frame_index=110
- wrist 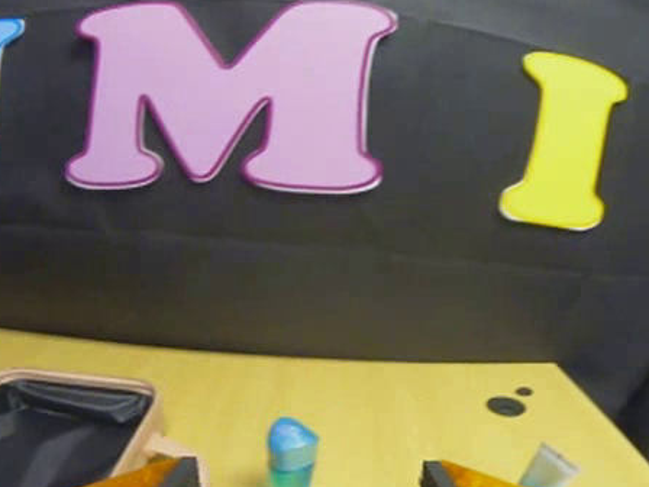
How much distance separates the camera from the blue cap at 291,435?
approximately 272 millimeters

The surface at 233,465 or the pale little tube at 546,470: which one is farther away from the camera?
the surface at 233,465

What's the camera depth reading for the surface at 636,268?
approximately 580 millimeters

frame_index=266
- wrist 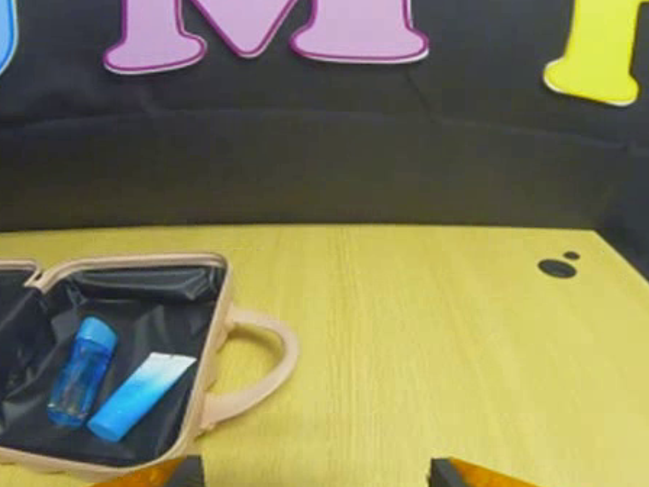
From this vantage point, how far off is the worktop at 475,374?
approximately 386 millimeters

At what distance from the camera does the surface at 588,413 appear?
approximately 334 millimeters

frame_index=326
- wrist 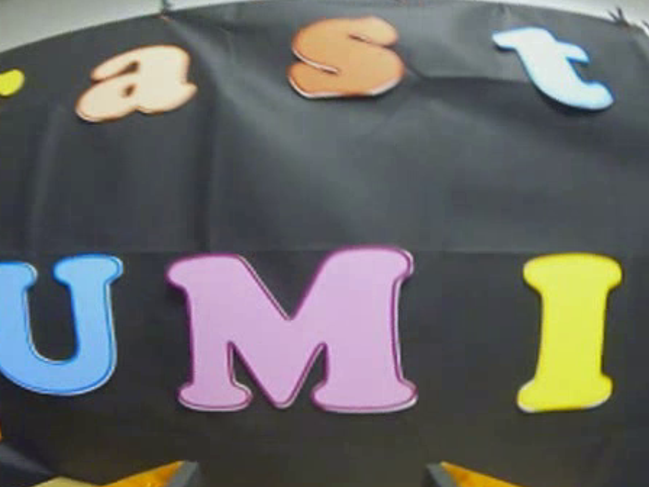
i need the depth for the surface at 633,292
approximately 580 millimeters

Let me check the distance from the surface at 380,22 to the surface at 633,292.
approximately 666 millimeters

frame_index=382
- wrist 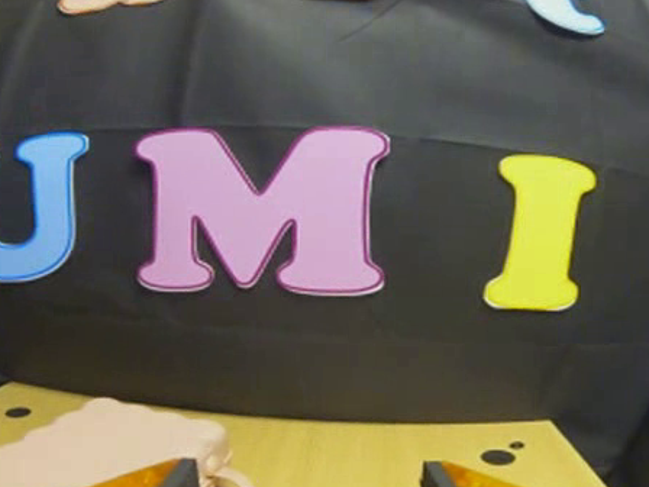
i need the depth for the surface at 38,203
approximately 612 millimeters

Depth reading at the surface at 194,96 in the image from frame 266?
approximately 504 millimeters

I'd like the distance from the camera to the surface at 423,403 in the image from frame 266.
approximately 350 millimeters

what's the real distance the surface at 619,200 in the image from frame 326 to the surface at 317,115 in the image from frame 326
approximately 514 millimeters

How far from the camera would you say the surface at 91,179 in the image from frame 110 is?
approximately 484 millimeters

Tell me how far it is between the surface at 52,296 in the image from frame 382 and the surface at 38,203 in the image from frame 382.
approximately 186 millimeters

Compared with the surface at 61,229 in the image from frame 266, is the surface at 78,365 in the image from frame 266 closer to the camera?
yes

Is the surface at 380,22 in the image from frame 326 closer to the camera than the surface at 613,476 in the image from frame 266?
no

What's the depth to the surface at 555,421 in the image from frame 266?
approximately 329 millimeters

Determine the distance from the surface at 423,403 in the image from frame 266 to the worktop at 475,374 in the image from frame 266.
approximately 72 millimeters

